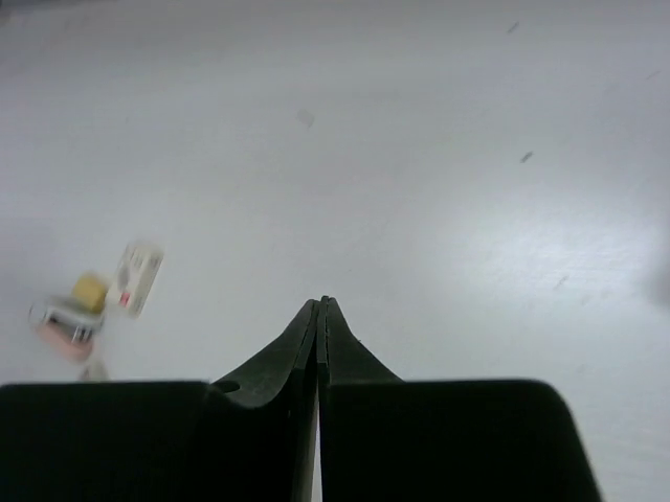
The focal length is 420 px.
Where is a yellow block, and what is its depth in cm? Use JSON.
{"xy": [89, 290], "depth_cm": 37.5}
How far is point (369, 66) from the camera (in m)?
0.36
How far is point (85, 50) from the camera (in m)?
0.47
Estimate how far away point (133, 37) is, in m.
0.46
